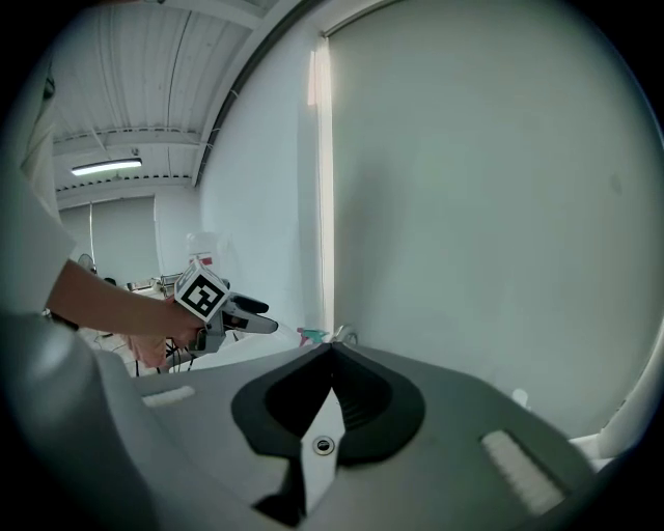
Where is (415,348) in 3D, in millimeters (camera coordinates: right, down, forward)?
(299, 307, 482)

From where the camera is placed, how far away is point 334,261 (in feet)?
2.194

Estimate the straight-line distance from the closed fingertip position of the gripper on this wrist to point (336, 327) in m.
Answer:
0.661

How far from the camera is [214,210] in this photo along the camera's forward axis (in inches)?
59.72

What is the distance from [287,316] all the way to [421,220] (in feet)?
2.152

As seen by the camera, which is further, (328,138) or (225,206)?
(225,206)

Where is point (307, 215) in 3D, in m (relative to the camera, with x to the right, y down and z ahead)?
(-0.089, -0.177, 0.558)

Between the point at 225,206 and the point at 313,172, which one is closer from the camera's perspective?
the point at 313,172

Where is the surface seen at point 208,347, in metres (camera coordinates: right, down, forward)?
(-0.227, 0.155, 0.223)

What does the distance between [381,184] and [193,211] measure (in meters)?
4.402

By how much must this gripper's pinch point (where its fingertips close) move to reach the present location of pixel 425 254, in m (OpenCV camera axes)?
(0.291, -0.080, 0.327)

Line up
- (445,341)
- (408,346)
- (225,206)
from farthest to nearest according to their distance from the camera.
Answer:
(225,206), (408,346), (445,341)

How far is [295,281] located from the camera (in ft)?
1.969

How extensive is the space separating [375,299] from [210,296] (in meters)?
0.510

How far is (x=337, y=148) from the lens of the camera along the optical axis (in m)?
0.566

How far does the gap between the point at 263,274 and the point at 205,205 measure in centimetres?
227.8

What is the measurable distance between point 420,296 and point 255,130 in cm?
116.5

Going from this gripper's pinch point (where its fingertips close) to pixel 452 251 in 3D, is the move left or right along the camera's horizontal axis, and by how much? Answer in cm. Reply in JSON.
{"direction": "right", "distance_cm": 35.1}

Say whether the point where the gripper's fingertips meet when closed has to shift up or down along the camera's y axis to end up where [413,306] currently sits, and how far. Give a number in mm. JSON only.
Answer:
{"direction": "down", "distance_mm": 90}

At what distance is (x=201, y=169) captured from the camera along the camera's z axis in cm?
228.0

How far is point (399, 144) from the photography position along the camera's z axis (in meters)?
0.416

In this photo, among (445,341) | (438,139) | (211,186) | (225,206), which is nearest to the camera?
(438,139)

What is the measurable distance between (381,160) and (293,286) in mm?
571

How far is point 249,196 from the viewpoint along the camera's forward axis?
0.791 metres

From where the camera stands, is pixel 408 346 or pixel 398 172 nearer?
pixel 398 172

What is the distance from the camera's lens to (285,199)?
1.861 ft

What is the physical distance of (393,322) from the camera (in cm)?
52.9
